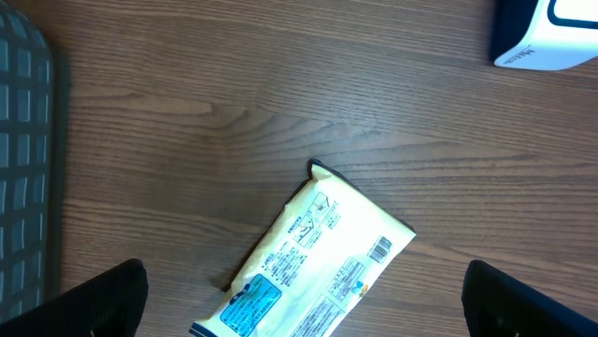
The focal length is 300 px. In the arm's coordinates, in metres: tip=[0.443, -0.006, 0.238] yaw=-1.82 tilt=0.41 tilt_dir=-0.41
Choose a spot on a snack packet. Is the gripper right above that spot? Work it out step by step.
Snack packet: pixel (331, 243)
Where the gripper would land: (284, 188)
Offset right in the picture ≈ 0.049 m
Offset up in the picture ≈ -0.056 m
Picture right, in the arm's axes = (cos(yaw), sin(yaw)) = (cos(-1.82), sin(-1.82)) = (-0.247, -0.969)
Picture up, in the arm's axes = (-sin(yaw), cos(yaw)) = (0.969, -0.247)
Move = offset right * picture right + offset up * picture up = 0.049 * (-0.247, -0.969) + (-0.056) * (0.969, -0.247) = (-0.066, -0.034) m
Goal = tip + move = (0.443, -0.006) + (-0.066, -0.034) = (0.377, -0.040) m
Distance to move = sqrt((-0.066)^2 + (-0.034)^2) = 0.074 m
Lined up (within 0.02 m)? 0.074 >= 0.02, so no
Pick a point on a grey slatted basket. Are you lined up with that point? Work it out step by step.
Grey slatted basket: pixel (34, 69)
Where the gripper would land: (284, 188)
Offset right in the picture ≈ -0.213 m
Offset up in the picture ≈ 0.108 m
Picture right, in the arm's axes = (cos(yaw), sin(yaw)) = (cos(-1.82), sin(-1.82)) = (-0.247, -0.969)
Picture up, in the arm's axes = (-sin(yaw), cos(yaw)) = (0.969, -0.247)
Move = offset right * picture right + offset up * picture up = -0.213 * (-0.247, -0.969) + 0.108 * (0.969, -0.247) = (0.157, 0.180) m
Goal = tip + move = (0.443, -0.006) + (0.157, 0.180) = (0.600, 0.174) m
Distance to move = sqrt(0.157^2 + 0.180^2) = 0.239 m
Lined up (within 0.02 m)? 0.239 >= 0.02, so no
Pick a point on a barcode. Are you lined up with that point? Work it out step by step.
Barcode: pixel (380, 251)
Where the gripper would land: (284, 188)
Offset right in the picture ≈ 0.098 m
Offset up in the picture ≈ -0.060 m
Picture right, in the arm's axes = (cos(yaw), sin(yaw)) = (cos(-1.82), sin(-1.82)) = (-0.247, -0.969)
Picture up, in the arm's axes = (-sin(yaw), cos(yaw)) = (0.969, -0.247)
Move = offset right * picture right + offset up * picture up = 0.098 * (-0.247, -0.969) + (-0.060) * (0.969, -0.247) = (-0.082, -0.080) m
Goal = tip + move = (0.443, -0.006) + (-0.082, -0.080) = (0.361, -0.086) m
Distance to move = sqrt((-0.082)^2 + (-0.080)^2) = 0.115 m
Lined up (within 0.02 m)? 0.115 >= 0.02, so no
